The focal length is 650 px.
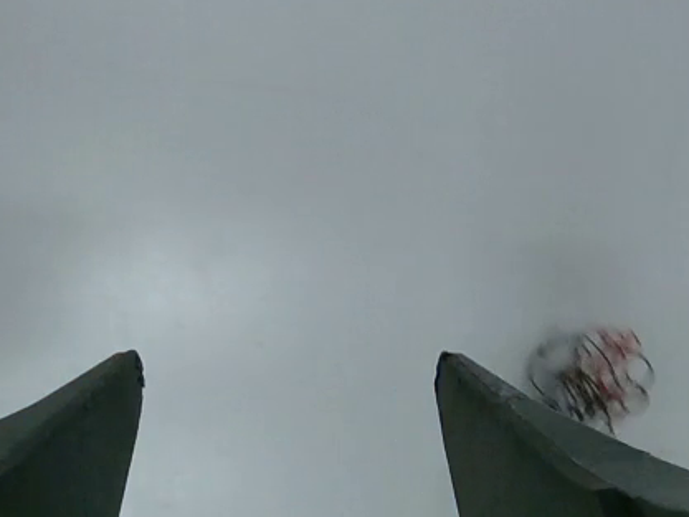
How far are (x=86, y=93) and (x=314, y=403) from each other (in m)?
0.210

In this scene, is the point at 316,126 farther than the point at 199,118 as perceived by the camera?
Yes

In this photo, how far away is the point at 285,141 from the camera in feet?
1.180

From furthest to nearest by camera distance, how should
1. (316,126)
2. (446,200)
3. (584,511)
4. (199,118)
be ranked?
1. (446,200)
2. (316,126)
3. (199,118)
4. (584,511)

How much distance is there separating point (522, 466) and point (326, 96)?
0.305 meters

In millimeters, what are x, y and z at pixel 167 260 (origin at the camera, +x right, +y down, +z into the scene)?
(-90, 1, 325)

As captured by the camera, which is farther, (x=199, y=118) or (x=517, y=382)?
(x=517, y=382)

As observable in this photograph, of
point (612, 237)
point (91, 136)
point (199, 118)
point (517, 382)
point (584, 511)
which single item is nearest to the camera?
point (584, 511)

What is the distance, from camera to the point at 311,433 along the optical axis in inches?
15.01

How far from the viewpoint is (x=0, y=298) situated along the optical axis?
282mm

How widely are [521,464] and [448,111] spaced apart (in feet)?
1.155

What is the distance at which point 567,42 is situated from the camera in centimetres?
48.4

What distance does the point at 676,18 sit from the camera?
0.558m

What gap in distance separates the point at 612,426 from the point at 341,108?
361 millimetres

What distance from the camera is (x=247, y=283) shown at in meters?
0.351

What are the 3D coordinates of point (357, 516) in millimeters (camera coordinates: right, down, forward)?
(8, 164, 406)

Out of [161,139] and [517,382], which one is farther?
[517,382]

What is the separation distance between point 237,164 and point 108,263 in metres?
0.086

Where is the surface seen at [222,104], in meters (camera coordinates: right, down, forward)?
(-0.064, -0.080, 0.338)

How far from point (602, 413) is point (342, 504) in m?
0.245

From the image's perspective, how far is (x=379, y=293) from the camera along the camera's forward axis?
40.2 cm

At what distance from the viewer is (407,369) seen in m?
0.420

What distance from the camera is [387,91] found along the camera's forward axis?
0.397 m
